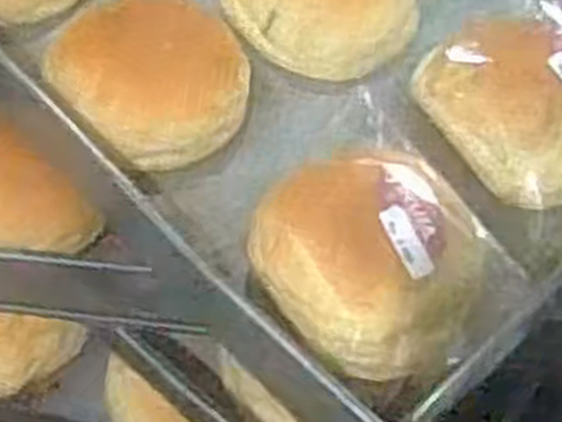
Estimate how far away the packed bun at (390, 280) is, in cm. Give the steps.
Endpoints: (282, 176), (445, 368)
Physical size: about 10.6 cm
Size in pixels = sqrt((445 - 282)^2 + (368 - 176)^2) = 252 px
Focal length: about 1030 px
Depth = focal length * physical size / size in pixels = 1030 * 10.6 / 252 = 43.3 cm
